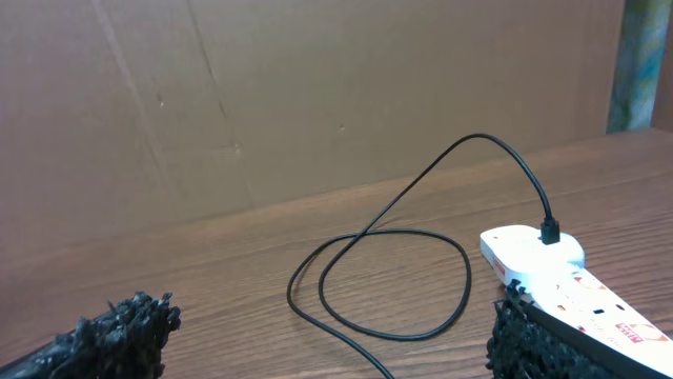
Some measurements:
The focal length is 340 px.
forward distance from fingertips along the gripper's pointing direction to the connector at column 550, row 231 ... 18.1 centimeters
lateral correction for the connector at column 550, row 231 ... Right
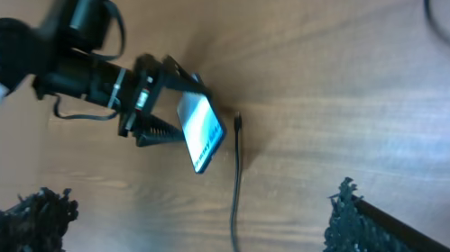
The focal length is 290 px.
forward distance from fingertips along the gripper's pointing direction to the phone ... 27.3 centimeters
